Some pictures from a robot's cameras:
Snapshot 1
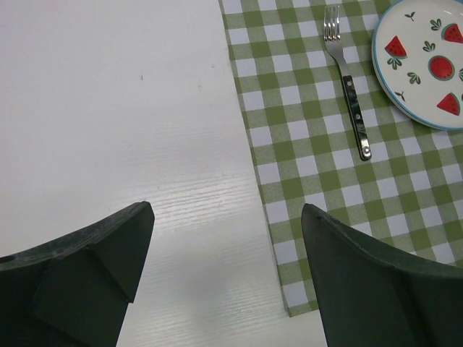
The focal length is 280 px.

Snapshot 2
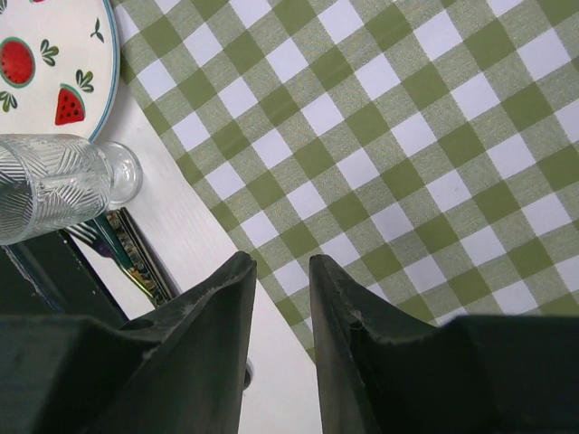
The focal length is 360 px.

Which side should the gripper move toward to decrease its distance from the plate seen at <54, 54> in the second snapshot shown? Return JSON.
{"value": "left"}
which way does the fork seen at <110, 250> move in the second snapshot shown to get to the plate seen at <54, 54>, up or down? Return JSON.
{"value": "up"}
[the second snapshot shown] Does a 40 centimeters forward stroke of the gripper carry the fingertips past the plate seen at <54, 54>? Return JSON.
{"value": true}
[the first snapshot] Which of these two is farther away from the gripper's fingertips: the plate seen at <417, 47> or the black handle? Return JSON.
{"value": "plate"}
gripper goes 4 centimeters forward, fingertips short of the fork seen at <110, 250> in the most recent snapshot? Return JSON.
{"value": true}
